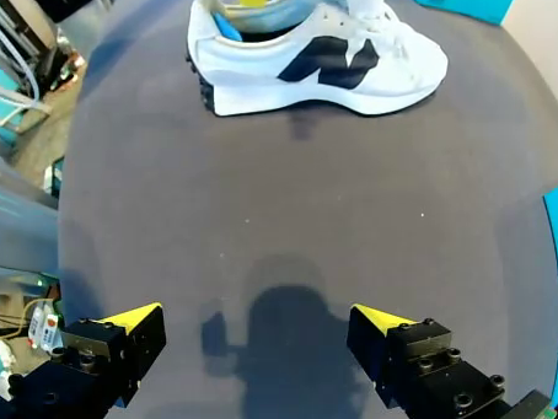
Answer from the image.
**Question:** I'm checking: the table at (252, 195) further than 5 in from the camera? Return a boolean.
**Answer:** true

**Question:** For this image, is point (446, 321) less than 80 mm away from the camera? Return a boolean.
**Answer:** false

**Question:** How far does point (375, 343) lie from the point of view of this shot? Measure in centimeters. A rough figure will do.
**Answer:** Estimated at 8 cm.

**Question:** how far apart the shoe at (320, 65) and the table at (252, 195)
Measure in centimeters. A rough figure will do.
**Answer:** It's about 14 cm.

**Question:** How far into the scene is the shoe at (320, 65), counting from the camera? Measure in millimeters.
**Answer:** 209 mm, roughly.

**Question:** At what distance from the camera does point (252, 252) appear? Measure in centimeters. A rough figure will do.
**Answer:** That's 22 cm.

